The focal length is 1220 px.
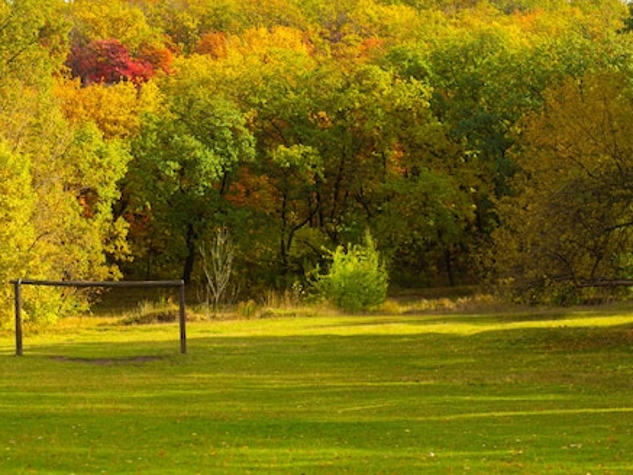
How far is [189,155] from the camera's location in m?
65.3

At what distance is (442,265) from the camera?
243 ft

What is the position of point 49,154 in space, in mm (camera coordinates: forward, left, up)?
(55823, 12260, 3832)

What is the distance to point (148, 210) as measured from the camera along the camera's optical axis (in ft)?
229

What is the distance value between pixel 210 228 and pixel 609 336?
115ft

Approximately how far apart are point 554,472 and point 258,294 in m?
54.5

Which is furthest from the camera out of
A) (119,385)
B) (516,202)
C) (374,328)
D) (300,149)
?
(300,149)

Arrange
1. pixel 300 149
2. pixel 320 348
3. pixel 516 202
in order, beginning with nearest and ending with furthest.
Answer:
1. pixel 320 348
2. pixel 516 202
3. pixel 300 149

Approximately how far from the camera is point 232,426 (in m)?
18.6

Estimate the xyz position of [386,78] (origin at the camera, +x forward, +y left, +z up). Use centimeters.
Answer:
(6797, -385, 879)

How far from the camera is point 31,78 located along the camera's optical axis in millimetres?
57918

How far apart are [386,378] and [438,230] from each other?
42.9m

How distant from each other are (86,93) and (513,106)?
24.1 m

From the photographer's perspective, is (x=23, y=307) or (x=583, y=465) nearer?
(x=583, y=465)

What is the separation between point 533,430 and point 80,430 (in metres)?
6.62

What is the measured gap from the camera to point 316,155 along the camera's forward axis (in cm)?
6772

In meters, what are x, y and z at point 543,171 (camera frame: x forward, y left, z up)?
(47.51, -8.74, 2.54)

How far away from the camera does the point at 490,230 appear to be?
6837cm

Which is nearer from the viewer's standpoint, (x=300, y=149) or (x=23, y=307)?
(x=23, y=307)

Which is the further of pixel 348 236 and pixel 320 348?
pixel 348 236

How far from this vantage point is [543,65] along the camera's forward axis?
216ft

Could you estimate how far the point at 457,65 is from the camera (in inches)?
2779

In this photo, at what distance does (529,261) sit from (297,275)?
36.2m
